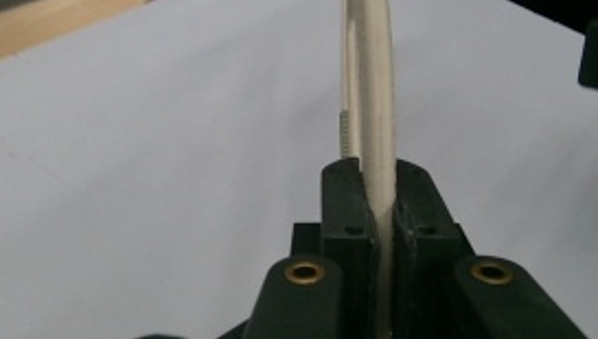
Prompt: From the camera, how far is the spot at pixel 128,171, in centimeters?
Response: It's 30.2 centimeters away.

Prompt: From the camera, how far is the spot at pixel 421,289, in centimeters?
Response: It's 7.5 centimeters away.

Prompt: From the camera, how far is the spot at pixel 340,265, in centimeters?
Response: It's 7.8 centimeters away.

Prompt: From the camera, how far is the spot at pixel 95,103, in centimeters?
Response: It's 34.1 centimeters away.

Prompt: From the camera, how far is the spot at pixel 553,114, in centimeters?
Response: It's 36.1 centimeters away.

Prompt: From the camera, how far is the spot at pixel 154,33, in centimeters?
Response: It's 40.0 centimeters away.

